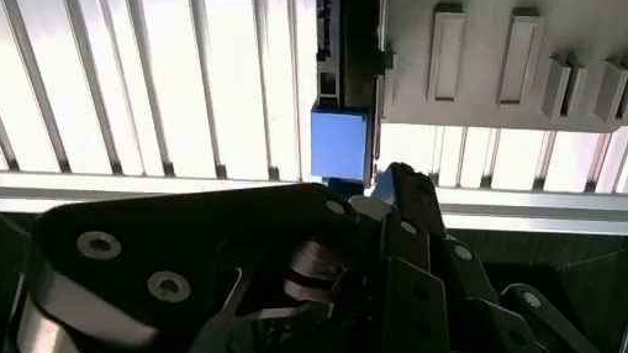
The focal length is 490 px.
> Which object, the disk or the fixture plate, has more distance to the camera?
The fixture plate
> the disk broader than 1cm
Yes
